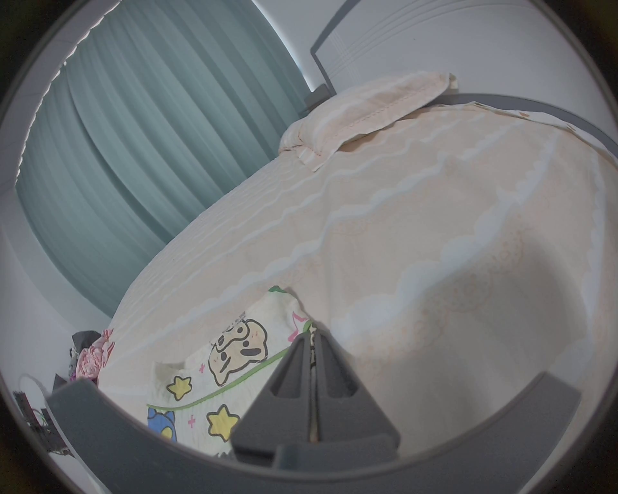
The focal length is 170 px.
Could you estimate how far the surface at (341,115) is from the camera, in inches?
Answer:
~10.4 in
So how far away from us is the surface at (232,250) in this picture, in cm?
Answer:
~20.3 cm
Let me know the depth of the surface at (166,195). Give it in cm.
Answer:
~95.8 cm
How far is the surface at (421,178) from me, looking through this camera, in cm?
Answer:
~12.2 cm
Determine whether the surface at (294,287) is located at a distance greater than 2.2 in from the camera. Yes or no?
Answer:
yes
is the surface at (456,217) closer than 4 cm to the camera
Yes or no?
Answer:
no
